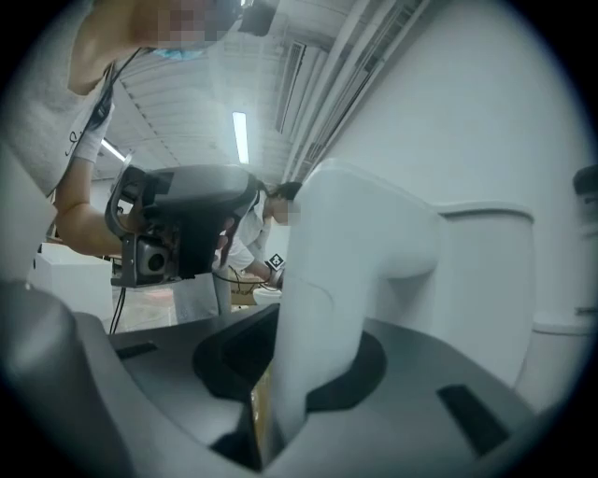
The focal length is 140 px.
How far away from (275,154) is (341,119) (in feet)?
4.670

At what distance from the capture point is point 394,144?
0.786 metres

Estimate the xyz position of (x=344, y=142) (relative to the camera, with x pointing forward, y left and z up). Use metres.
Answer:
(1.504, -0.558, 1.173)

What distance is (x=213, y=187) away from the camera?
0.292 ft

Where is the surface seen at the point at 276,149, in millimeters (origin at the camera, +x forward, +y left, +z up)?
(2329, 418, 1607)

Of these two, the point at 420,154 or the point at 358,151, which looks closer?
the point at 420,154

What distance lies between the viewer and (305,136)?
70.85 inches

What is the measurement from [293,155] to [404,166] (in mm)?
1846

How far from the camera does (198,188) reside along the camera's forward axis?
86 millimetres

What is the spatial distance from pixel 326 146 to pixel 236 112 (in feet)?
4.240

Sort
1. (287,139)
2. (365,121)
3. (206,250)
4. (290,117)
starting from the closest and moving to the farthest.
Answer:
(206,250)
(365,121)
(290,117)
(287,139)

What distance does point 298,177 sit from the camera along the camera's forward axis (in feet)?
9.966

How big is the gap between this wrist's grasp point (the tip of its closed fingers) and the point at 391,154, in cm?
117.9

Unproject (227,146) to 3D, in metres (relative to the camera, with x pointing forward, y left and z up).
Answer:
(2.179, 1.318, 1.689)

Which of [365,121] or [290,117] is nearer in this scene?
[365,121]

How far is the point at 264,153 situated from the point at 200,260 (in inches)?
113.18

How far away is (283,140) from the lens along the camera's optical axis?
2.111 meters

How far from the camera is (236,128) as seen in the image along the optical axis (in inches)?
62.05

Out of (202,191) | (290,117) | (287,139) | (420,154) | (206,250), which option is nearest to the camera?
(202,191)

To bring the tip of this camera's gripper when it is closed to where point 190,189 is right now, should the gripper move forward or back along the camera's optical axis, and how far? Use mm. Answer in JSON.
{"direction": "back", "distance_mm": 22}

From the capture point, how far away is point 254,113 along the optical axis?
1.564 metres

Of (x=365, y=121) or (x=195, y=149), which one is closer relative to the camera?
(x=365, y=121)

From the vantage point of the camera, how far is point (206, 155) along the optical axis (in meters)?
2.376

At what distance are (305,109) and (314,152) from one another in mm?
789

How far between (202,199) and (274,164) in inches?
122.50

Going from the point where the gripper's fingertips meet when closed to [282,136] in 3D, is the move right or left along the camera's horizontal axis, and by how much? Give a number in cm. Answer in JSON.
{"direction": "left", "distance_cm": 26.0}

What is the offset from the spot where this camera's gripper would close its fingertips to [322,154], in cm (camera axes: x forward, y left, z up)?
(199.9, -39.8, 141.5)
